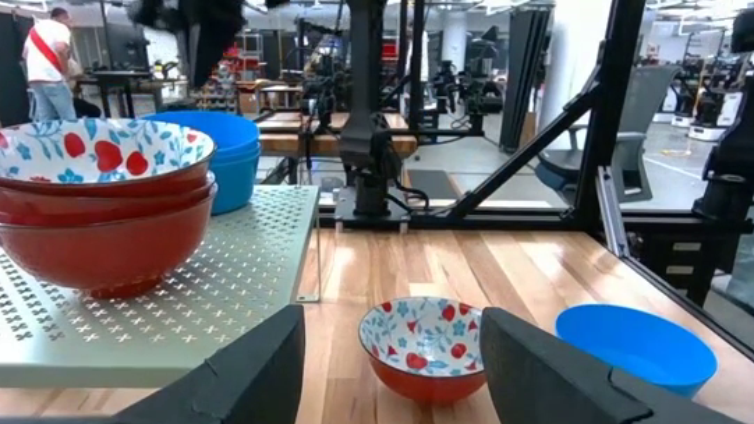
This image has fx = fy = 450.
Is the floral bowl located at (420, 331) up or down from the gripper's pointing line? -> Down.
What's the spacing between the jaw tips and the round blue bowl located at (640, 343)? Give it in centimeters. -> Approximately 40.6 centimeters.
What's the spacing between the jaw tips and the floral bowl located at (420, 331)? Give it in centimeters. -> Approximately 32.3 centimeters.
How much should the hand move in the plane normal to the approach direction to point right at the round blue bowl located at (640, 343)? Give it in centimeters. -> Right by 25.2 centimeters; down by 16.9 centimeters.
